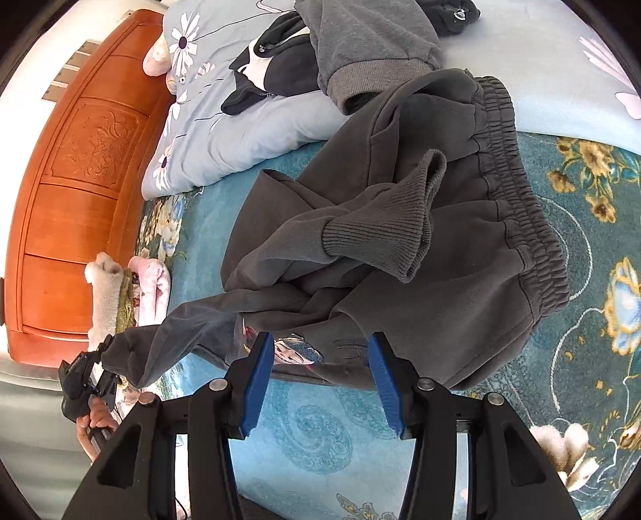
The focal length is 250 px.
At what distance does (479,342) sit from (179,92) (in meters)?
0.956

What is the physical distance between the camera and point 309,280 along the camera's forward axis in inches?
8.14

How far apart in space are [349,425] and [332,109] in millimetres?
351

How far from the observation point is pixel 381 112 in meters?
0.156

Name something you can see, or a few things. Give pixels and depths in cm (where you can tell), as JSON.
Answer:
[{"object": "pale blue floral quilt", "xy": [240, 120], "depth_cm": 34.8}, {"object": "dark grey sweatshirt", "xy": [401, 240], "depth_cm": 11.1}, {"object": "teal floral bedspread", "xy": [321, 432], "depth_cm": 24.5}, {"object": "grey garment", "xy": [369, 40]}, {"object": "wooden headboard", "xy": [80, 160]}]

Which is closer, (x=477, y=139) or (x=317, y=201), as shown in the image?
(x=477, y=139)

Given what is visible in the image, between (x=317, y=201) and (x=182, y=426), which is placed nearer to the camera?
(x=182, y=426)

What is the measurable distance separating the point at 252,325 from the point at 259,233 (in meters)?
0.100

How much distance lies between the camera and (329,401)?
247 mm

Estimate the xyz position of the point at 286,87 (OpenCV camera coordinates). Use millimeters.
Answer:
(-48, -269, 275)

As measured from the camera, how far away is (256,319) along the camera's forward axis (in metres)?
0.214

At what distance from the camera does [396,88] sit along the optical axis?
142 millimetres

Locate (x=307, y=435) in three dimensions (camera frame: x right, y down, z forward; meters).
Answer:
(-0.014, 0.196, 0.254)

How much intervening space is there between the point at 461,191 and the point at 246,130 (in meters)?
0.323

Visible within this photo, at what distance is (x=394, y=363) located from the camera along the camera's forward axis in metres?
0.089

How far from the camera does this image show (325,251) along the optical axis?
0.451ft

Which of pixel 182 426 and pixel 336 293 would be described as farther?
pixel 336 293

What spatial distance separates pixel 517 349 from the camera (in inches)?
5.02
